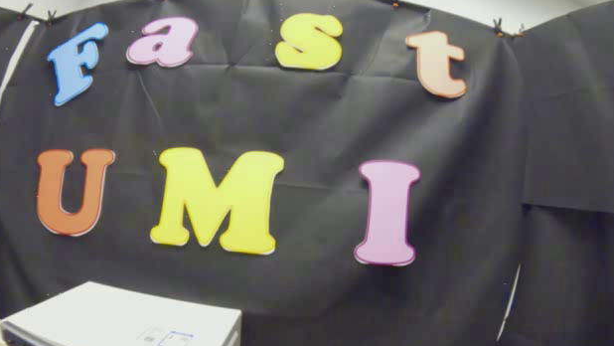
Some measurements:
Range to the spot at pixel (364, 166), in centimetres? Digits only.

85

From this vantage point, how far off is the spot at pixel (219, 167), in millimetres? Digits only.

861

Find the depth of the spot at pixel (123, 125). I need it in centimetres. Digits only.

86

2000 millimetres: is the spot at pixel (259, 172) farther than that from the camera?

No.

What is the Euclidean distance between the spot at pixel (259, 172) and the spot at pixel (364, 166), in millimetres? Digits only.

280

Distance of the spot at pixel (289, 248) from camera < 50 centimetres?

No.

